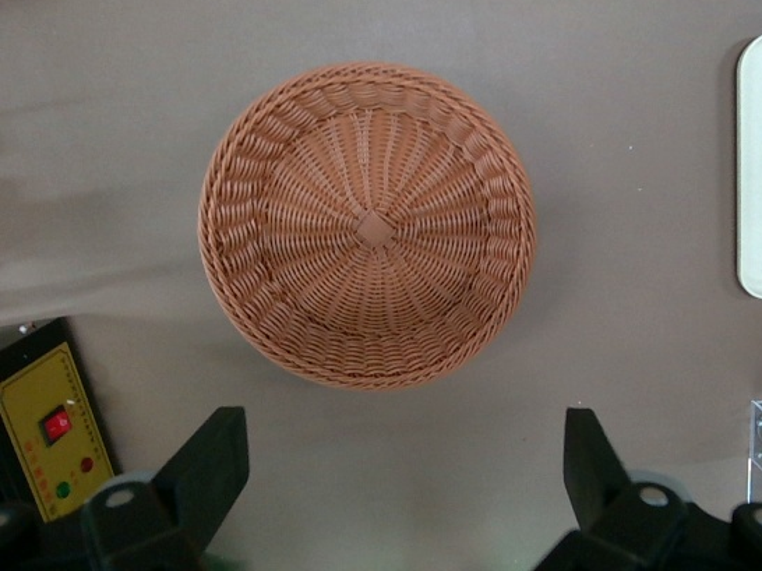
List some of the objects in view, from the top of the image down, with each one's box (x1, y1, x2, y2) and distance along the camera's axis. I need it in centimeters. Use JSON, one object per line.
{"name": "round wicker basket", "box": [198, 63, 535, 390], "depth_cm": 51.4}
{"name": "yellow black control box", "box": [0, 320, 117, 522], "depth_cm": 47.8}

